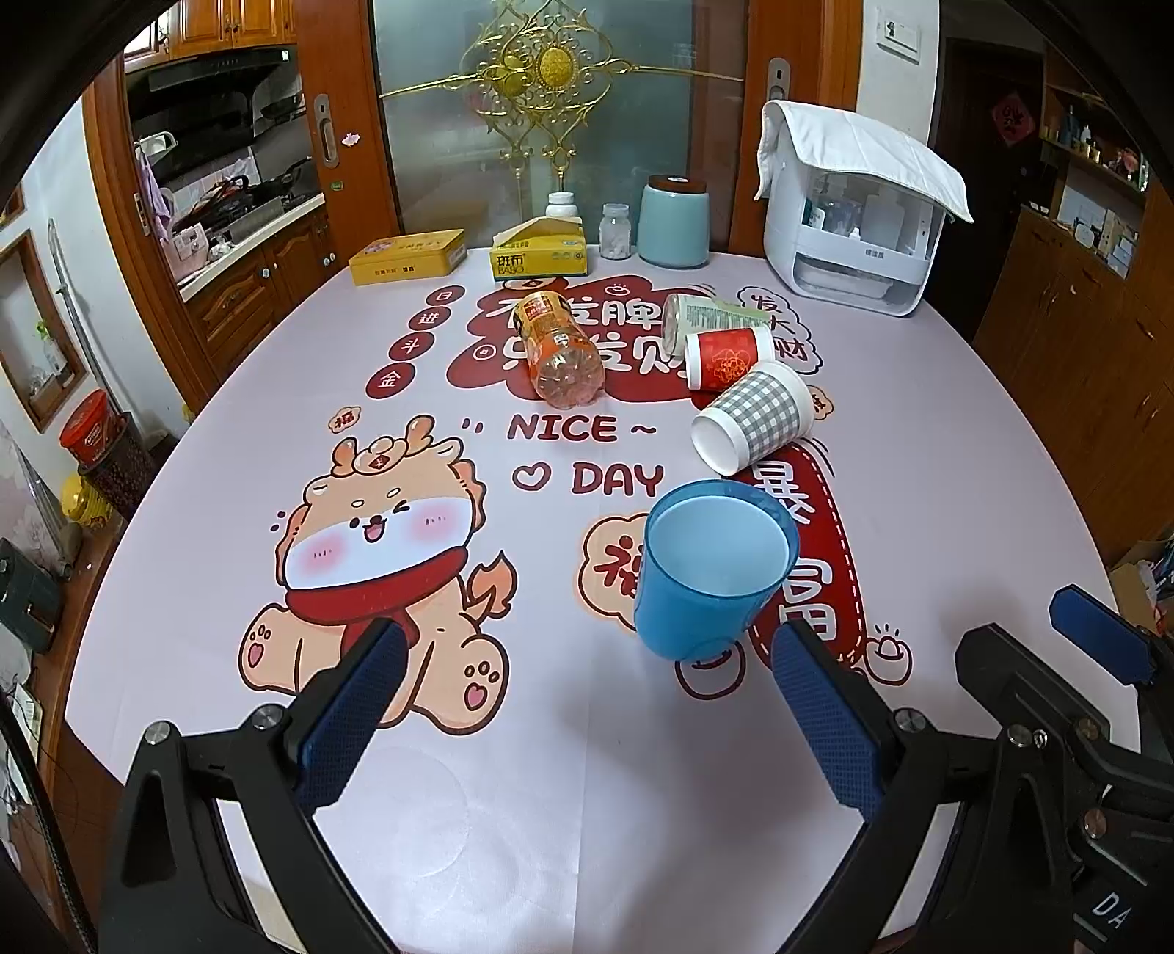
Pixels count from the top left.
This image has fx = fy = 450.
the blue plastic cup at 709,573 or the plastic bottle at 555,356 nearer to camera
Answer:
blue plastic cup
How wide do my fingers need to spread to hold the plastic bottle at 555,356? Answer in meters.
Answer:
0.054
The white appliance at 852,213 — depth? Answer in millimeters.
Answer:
454
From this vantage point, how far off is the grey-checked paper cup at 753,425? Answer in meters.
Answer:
0.307
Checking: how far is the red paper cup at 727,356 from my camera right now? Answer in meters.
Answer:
0.366
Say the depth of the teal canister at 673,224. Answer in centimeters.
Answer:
55.1
